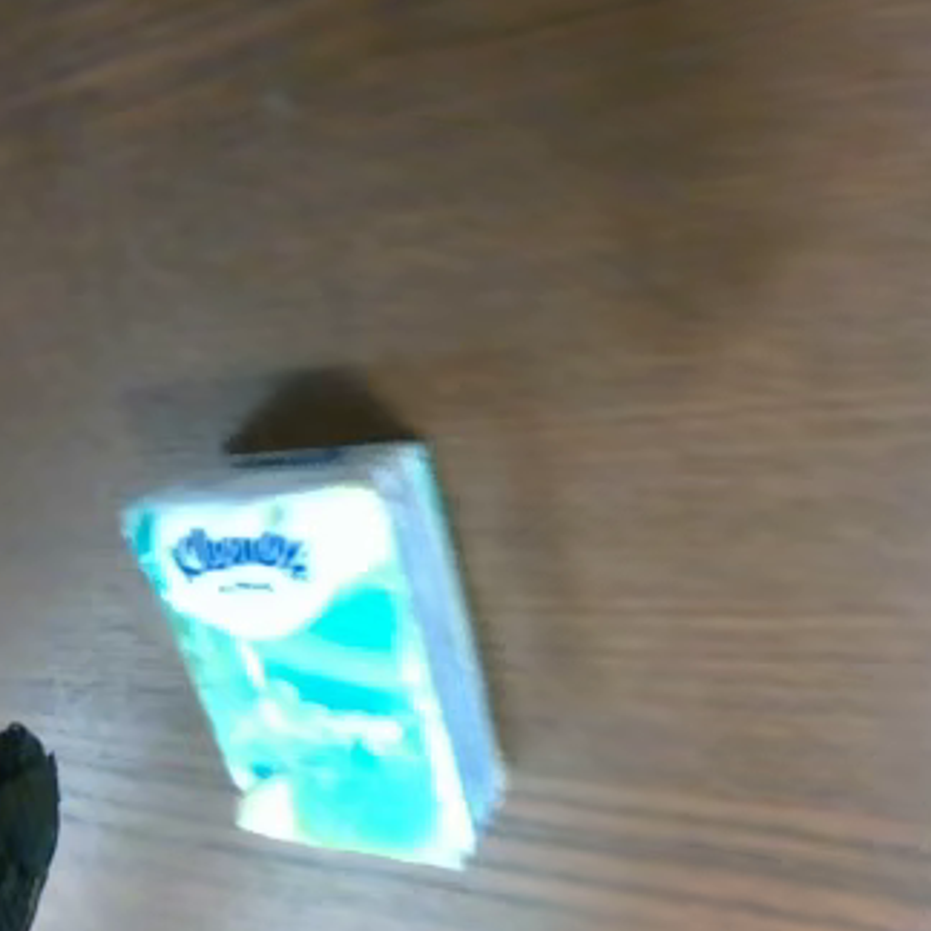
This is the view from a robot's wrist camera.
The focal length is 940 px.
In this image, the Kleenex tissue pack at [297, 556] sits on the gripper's left.
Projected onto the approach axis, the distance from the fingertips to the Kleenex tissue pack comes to 5.9 cm.
